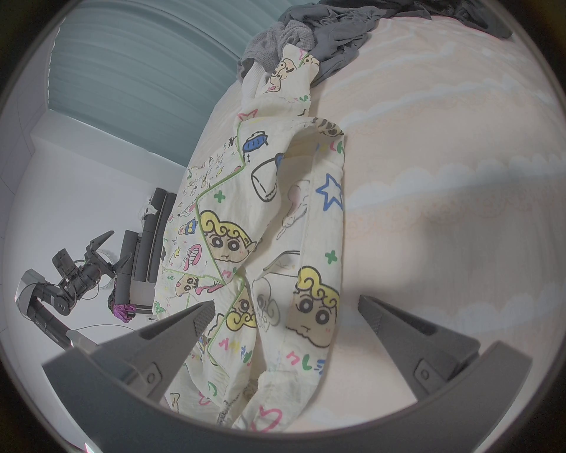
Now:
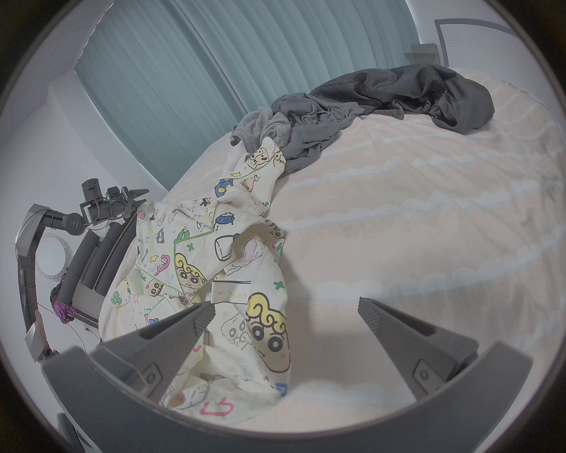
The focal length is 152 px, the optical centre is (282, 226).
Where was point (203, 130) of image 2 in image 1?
[204, 95]
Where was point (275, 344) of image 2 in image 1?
moved
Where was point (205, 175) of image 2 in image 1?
[221, 126]
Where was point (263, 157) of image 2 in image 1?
[289, 68]
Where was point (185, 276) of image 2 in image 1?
moved
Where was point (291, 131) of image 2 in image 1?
[315, 34]
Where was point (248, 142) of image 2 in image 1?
[264, 59]
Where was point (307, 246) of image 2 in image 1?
[398, 130]
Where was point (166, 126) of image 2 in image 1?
[165, 106]
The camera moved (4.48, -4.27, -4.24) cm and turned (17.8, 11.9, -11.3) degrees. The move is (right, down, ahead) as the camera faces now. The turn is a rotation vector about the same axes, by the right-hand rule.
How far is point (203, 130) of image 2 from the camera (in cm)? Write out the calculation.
In image 1: (204, 95)
Lens distortion: too large to triangulate
Depth ≈ 128.7 cm
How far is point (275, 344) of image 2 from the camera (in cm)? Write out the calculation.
In image 1: it moved, so can't triangulate
Depth ≈ 7.6 cm
